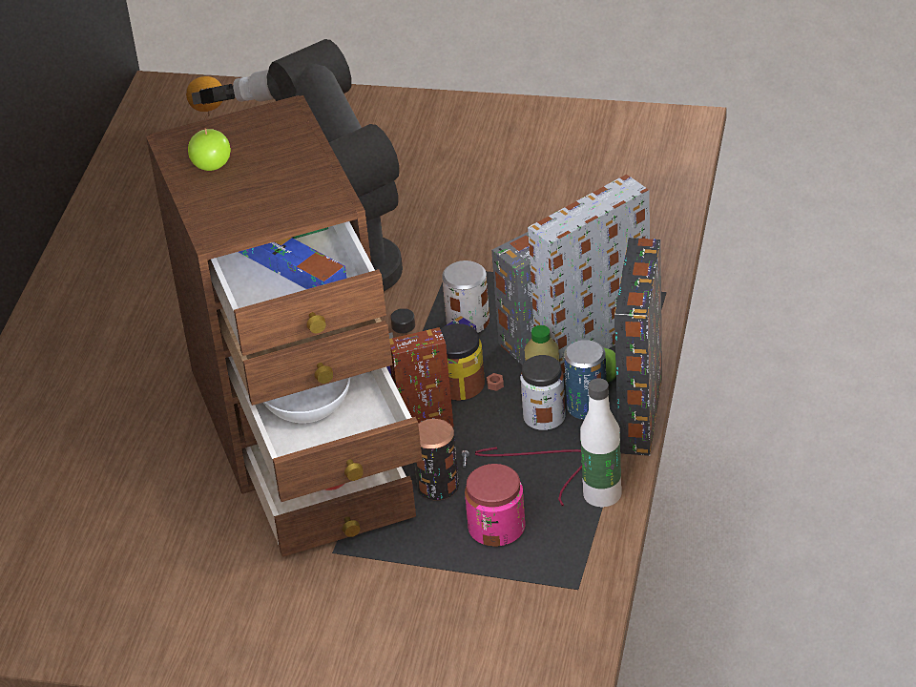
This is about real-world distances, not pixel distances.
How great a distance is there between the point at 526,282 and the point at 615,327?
0.284 metres

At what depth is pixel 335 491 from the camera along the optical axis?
3633 mm

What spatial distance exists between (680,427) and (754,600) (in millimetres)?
503

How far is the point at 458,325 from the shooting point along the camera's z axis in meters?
3.770

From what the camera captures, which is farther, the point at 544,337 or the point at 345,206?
the point at 544,337

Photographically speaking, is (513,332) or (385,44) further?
(385,44)

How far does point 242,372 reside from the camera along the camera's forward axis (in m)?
3.384

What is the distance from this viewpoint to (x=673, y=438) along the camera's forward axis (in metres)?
4.824

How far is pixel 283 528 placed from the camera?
349.9 centimetres

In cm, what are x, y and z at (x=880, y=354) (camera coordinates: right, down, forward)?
(91.0, 2.4, 497.3)

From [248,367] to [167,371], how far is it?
1.978ft

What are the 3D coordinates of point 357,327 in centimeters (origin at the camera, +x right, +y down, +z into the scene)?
(-15.2, -2.4, 348.4)

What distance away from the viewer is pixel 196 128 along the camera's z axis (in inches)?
140.69

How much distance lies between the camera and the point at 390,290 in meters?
4.016

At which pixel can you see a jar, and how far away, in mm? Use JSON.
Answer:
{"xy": [494, 505], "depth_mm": 3480}

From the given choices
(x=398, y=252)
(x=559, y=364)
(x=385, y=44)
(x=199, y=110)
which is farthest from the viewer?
(x=385, y=44)

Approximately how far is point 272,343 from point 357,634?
462mm

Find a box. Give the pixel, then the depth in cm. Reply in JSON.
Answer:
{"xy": [297, 262], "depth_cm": 339.9}

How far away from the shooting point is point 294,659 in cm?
340.2
